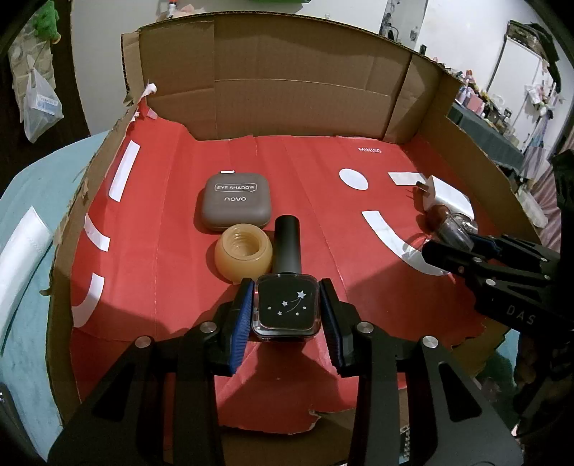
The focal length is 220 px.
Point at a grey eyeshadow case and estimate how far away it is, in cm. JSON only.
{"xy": [234, 198], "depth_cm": 14.7}
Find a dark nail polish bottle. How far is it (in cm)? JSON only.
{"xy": [286, 303], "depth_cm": 10.5}
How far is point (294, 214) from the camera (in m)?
0.168
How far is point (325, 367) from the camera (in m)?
0.106
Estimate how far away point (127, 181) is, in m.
0.124
